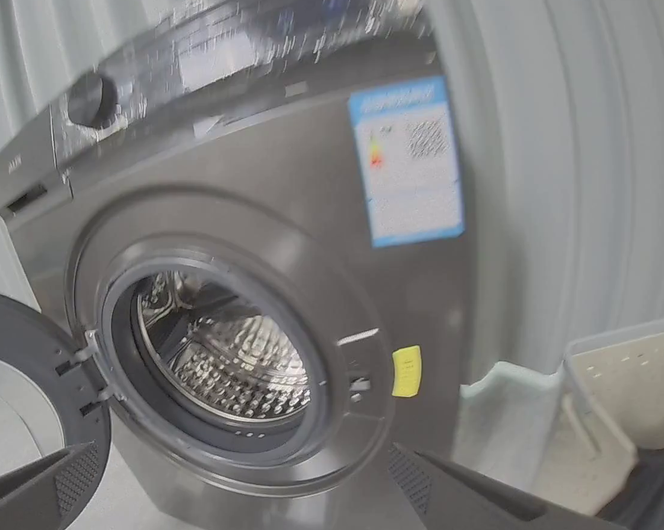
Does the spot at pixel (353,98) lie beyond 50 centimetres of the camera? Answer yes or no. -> No.
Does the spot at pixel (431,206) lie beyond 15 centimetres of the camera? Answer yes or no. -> Yes.
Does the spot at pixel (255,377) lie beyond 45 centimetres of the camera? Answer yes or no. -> Yes.
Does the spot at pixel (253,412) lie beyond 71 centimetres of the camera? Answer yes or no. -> No.
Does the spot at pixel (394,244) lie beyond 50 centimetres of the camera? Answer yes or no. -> No.
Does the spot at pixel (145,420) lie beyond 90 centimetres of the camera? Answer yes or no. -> No.
